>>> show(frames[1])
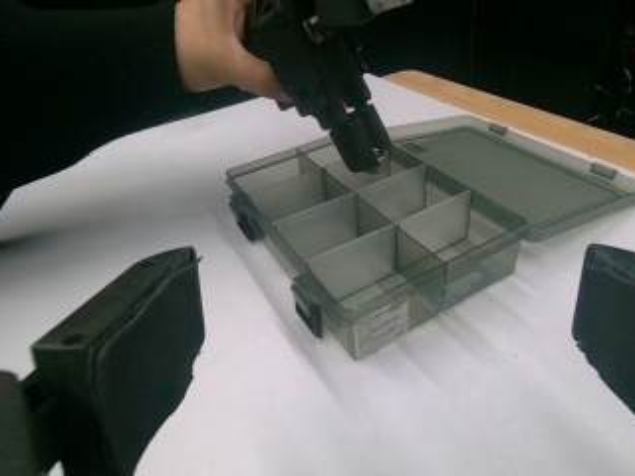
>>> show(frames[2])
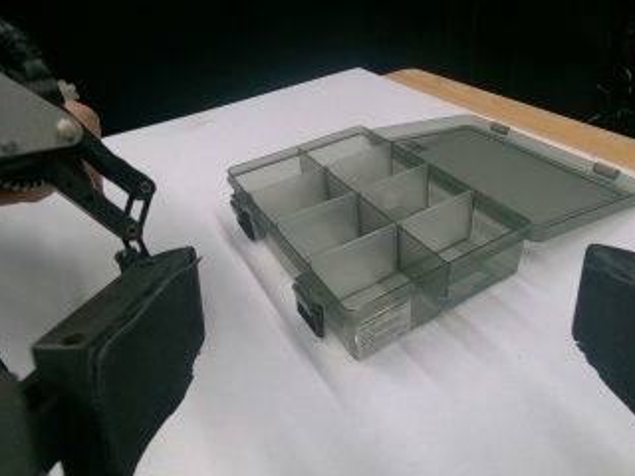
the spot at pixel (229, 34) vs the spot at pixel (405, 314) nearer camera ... the spot at pixel (405, 314)
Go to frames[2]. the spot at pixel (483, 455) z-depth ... 19.0 cm
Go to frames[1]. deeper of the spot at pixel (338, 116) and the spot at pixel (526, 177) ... the spot at pixel (526, 177)
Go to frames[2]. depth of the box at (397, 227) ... 26.7 cm
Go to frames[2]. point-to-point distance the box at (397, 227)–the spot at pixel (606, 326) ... 18.9 cm
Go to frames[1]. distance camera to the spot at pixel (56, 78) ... 29.4 cm
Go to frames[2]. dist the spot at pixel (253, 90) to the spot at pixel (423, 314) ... 69.9 cm
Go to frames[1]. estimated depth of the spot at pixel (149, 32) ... 29.7 cm
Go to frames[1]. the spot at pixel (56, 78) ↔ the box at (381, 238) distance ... 23.7 cm
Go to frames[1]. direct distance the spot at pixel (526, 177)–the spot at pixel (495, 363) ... 19.5 cm
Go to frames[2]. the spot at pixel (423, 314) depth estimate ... 24.5 cm
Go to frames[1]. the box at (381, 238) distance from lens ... 26.9 cm
